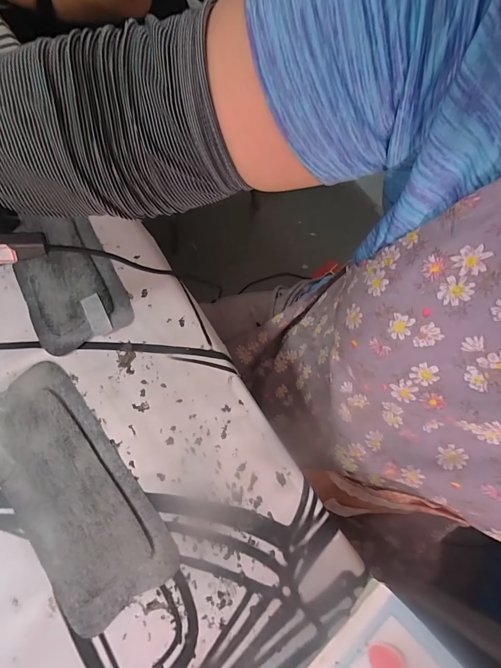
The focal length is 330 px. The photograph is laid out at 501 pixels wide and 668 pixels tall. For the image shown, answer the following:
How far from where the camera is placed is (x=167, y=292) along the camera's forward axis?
1.197 feet

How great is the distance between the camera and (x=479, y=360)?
0.230 m

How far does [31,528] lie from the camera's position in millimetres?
263

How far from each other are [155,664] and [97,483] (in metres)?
0.145

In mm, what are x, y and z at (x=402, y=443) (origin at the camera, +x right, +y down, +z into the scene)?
(137, 102, 303)

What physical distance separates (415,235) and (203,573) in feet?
1.005

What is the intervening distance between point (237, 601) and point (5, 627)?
18.6 cm

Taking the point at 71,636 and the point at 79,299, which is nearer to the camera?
the point at 71,636

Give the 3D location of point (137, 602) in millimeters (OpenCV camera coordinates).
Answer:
(-93, 221, 249)

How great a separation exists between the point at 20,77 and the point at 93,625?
1.270 feet

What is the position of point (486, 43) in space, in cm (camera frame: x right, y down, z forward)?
(9.5, -11.7, 15.1)

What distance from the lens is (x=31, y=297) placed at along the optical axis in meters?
0.350

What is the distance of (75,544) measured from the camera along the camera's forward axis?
0.845ft

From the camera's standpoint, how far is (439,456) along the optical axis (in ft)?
0.922

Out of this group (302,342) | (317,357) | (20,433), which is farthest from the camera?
(302,342)

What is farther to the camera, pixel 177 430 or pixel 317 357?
pixel 317 357

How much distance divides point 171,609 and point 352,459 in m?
0.212

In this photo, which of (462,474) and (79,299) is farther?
(79,299)

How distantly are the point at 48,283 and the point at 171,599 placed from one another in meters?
0.332

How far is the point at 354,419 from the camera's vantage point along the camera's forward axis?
1.101ft

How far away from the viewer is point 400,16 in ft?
0.507

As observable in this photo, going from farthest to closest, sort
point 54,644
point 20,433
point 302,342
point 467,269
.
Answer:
point 302,342 → point 20,433 → point 54,644 → point 467,269

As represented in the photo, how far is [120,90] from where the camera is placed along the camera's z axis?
20.2 centimetres
